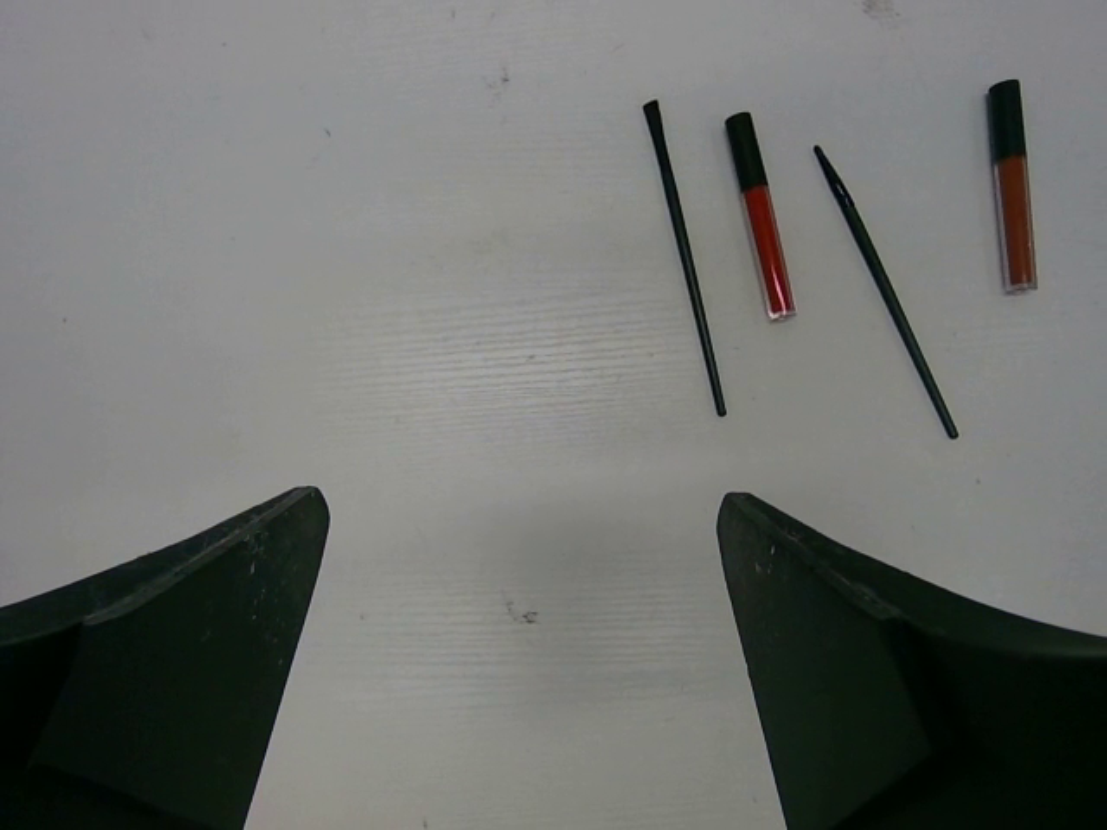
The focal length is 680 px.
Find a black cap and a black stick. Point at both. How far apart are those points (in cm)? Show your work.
Black cap: pixel (1005, 95), depth ≈ 32.6 cm
Black stick: pixel (839, 191), depth ≈ 33.5 cm
Gap in the image plane ≈ 8.9 cm
Depth gap = 33.5 − 32.6 = 0.9 cm
Straight-line distance = √(gap in the image plane² + depth gap²) = √(8.9² + 0.9²) = 8.9 cm
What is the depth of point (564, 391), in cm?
33.8
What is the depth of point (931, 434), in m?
0.331
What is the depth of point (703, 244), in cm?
33.8
